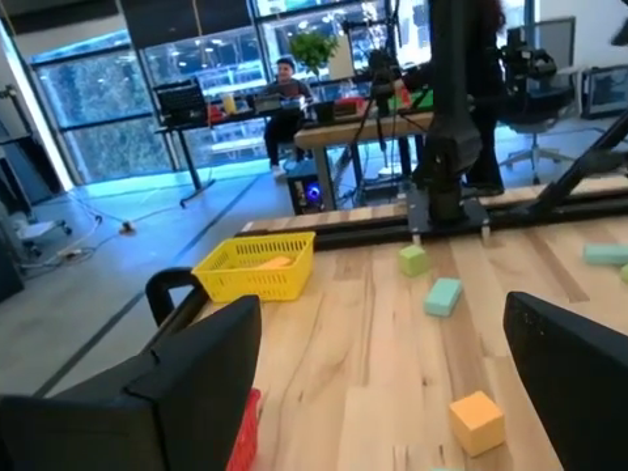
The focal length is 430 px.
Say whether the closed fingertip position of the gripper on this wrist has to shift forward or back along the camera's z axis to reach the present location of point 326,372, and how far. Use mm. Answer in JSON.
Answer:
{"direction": "forward", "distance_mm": 324}

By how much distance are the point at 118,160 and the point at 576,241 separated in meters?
5.135

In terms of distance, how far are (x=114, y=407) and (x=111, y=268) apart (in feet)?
10.995

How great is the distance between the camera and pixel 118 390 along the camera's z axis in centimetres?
6.3

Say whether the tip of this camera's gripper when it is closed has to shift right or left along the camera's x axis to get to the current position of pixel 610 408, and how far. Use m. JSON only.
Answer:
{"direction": "right", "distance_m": 0.031}

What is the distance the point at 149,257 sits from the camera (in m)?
3.157

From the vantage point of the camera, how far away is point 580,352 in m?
0.073

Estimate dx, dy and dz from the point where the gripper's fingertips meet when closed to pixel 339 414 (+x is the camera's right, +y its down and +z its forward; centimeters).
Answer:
(0.6, 14.0, 26.9)

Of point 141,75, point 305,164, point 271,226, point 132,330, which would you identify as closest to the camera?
point 271,226

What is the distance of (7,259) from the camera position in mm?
3013

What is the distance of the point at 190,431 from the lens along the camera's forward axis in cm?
7.1

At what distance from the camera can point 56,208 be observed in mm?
4592

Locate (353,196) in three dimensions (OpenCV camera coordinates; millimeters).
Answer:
(273, -259, 2856)

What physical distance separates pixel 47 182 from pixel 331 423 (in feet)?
16.688

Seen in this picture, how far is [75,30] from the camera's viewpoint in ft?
14.539

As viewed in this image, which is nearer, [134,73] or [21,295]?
[21,295]

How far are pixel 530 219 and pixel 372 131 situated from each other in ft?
4.262

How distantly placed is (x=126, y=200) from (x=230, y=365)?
196.97 inches

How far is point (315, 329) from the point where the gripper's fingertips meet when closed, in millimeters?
410

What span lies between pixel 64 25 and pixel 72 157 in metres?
1.360

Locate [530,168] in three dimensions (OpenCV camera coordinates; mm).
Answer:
(1770, -551, 3343)

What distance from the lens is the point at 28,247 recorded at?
3.547 m

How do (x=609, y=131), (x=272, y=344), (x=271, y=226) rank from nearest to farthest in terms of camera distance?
(x=272, y=344) < (x=609, y=131) < (x=271, y=226)

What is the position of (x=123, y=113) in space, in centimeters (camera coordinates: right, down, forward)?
(-204.9, -132.2, 472.4)

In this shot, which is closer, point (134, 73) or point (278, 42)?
point (278, 42)

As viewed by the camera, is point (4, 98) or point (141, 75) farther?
point (141, 75)

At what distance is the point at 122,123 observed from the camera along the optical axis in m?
4.772
